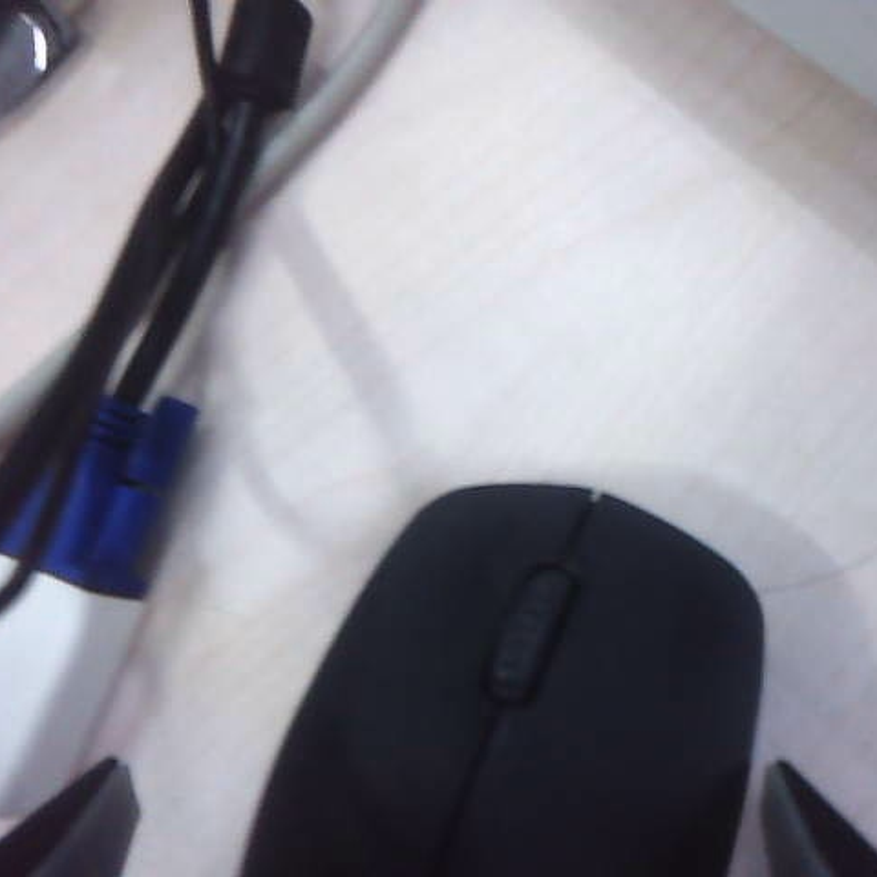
Prompt: Looking at the image, is the black mouse at pixel (530, 704) situated on the gripper's left or right? Answer in a sentence.
Response: Aligning the TCP with the black mouse at pixel (530, 704) requires a shift to the right.

Prompt: Camera-to-black mouse at pixel (530, 704) range? Answer in a sentence.
Response: The black mouse at pixel (530, 704) is at a depth of 4 in.

